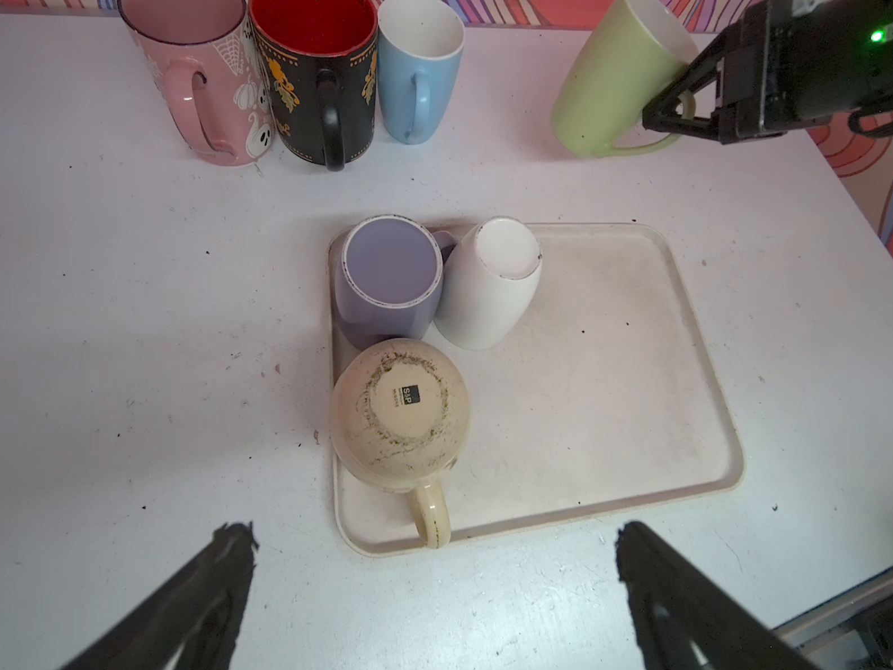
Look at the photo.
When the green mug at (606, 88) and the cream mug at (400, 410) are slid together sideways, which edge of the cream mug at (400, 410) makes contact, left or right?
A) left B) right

B) right

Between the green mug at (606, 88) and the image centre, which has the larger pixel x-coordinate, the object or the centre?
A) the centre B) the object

B) the object

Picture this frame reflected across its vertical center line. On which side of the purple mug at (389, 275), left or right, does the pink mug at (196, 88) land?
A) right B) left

A) right

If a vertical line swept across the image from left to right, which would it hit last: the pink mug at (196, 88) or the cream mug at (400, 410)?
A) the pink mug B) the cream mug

B) the cream mug

